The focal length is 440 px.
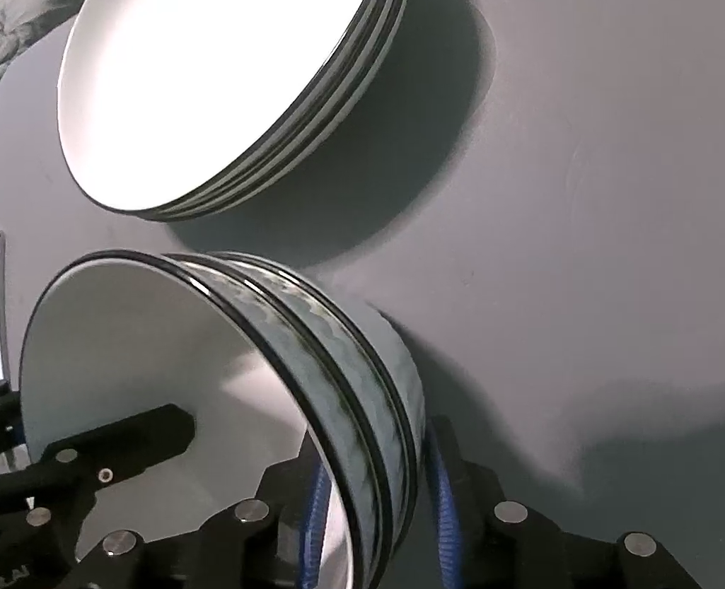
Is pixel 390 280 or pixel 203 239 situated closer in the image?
pixel 390 280

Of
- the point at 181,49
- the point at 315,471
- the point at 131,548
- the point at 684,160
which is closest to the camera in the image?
the point at 131,548

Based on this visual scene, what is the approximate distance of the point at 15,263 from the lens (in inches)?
10.77

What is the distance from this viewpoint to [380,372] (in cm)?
10.1

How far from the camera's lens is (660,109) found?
0.375ft

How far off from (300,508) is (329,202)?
11.7 centimetres

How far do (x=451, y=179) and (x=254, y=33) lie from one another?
0.10 meters

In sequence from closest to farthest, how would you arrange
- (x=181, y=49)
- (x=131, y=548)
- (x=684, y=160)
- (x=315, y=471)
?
(x=131, y=548), (x=315, y=471), (x=684, y=160), (x=181, y=49)

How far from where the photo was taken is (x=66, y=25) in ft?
0.81

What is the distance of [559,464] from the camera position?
134 millimetres

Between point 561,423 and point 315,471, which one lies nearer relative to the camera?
point 315,471

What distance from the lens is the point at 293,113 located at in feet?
0.41

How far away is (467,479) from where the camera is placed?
85 mm

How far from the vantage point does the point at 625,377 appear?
12.5cm

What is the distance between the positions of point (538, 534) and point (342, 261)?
0.390ft

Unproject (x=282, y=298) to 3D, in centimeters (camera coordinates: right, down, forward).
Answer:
(-1.7, 0.1, 9.2)

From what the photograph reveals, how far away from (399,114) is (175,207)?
0.283 feet

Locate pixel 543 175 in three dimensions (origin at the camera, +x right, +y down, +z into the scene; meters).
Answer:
(0.060, -0.040, 0.133)

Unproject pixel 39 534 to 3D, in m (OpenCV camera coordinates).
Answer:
(-0.070, 0.049, 0.063)

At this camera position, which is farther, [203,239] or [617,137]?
[203,239]

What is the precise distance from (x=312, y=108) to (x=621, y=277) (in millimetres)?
113

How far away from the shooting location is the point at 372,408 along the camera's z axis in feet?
0.29

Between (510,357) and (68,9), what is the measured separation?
434mm
